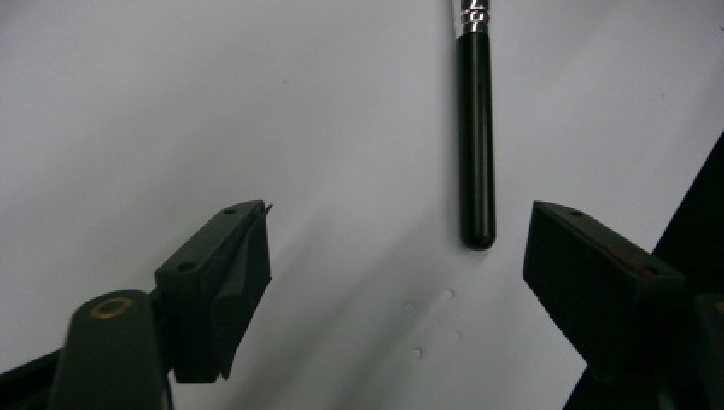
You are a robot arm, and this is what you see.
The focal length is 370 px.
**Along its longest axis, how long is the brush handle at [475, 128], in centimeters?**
7.5

